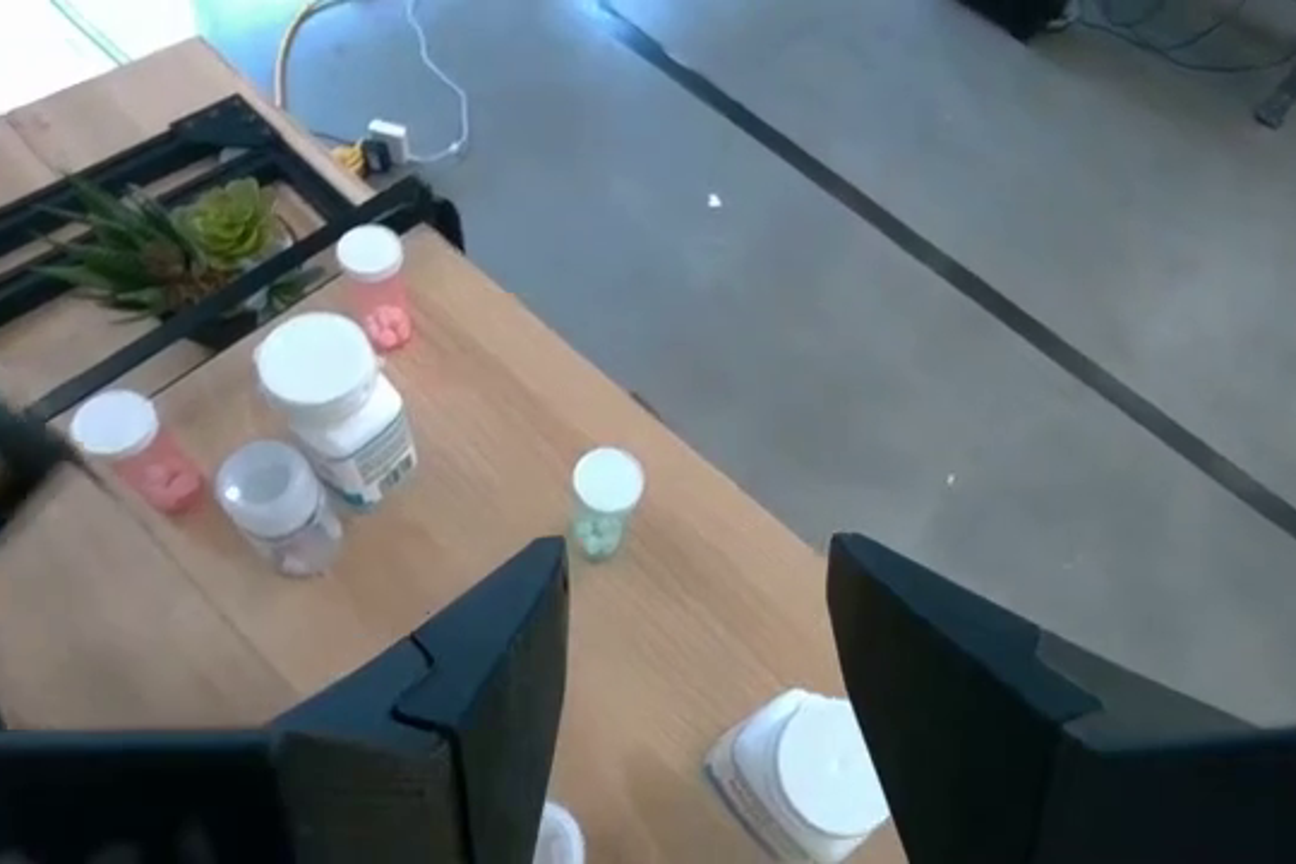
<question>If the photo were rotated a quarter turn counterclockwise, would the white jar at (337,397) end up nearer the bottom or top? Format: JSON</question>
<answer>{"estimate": "bottom"}</answer>
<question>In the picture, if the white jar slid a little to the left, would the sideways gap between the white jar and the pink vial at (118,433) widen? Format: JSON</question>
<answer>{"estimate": "no"}</answer>
